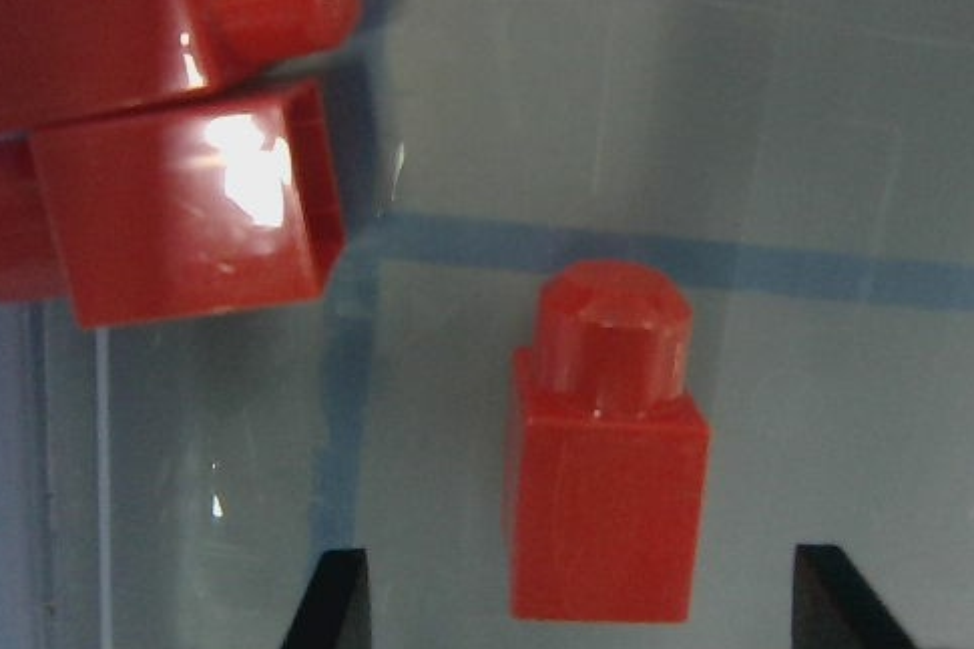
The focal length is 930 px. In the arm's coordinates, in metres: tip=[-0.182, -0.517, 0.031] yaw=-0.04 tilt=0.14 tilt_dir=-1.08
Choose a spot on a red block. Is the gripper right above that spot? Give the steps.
Red block: pixel (605, 459)
Where the gripper would land: (577, 587)
Gap right in the picture ≈ 0.004 m
Gap up in the picture ≈ 0.026 m
Picture right, in the arm's axes = (cos(yaw), sin(yaw)) = (cos(-0.04), sin(-0.04)) = (0.999, -0.040)
Picture up, in the arm's axes = (-sin(yaw), cos(yaw)) = (0.040, 0.999)
Move = gap right · picture right + gap up · picture up = 0.004 · (0.999, -0.040) + 0.026 · (0.040, 0.999) = (0.005, 0.026) m
Target = tip + move = (-0.182, -0.517) + (0.005, 0.026) = (-0.177, -0.491) m
Length of the move = √(0.005² + 0.026²) = 0.026 m
Lined up (within 0.02 m)? 0.026 ≥ 0.02, so no
